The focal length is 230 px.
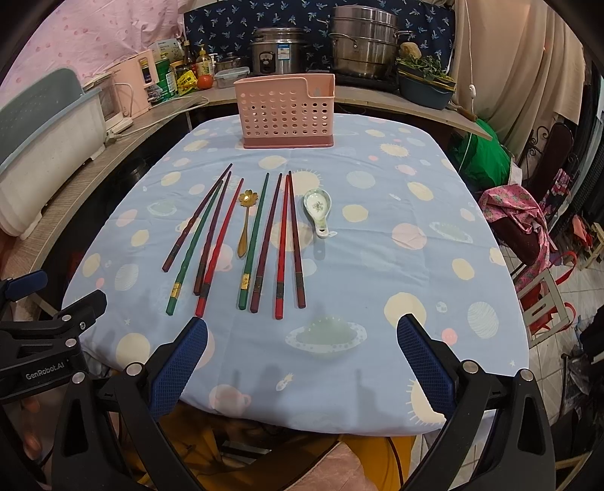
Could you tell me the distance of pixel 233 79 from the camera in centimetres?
72.3

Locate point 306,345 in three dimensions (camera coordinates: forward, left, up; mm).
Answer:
(205, -3, -85)

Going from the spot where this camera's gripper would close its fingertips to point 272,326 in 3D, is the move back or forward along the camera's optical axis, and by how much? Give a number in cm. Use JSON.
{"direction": "forward", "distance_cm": 8.7}

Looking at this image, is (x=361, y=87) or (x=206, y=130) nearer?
(x=206, y=130)

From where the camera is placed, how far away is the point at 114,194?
0.546 meters

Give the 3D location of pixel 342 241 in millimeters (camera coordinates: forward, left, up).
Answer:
(281, -47, 14)

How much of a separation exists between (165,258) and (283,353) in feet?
0.652

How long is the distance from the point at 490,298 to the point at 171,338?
37.5 cm

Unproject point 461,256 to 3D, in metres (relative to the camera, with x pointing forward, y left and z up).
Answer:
(0.262, -0.210, -0.004)

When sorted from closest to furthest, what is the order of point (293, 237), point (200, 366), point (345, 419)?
1. point (345, 419)
2. point (200, 366)
3. point (293, 237)

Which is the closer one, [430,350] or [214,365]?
[430,350]

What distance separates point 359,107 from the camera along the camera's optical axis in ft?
2.086

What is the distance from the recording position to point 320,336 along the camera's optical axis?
210 millimetres

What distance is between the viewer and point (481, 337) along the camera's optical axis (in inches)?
7.64

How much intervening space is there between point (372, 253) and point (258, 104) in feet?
1.104

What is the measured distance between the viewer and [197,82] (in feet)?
2.462

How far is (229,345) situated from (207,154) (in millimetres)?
403

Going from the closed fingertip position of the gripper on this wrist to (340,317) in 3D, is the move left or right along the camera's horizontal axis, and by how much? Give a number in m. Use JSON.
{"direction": "right", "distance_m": 0.035}

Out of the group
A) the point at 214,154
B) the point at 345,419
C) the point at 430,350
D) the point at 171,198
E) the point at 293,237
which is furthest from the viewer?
the point at 214,154

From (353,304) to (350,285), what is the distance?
0.074 ft

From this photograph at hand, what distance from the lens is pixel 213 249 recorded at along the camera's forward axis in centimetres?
27.8

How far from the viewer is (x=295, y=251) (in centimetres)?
26.9

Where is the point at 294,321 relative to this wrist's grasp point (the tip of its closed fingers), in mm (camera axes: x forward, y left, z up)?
(91, 10, -29)

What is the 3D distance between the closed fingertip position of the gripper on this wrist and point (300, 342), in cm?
9.0

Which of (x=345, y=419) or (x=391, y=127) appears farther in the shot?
(x=391, y=127)

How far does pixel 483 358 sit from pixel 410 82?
85.7 centimetres

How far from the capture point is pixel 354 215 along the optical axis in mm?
308
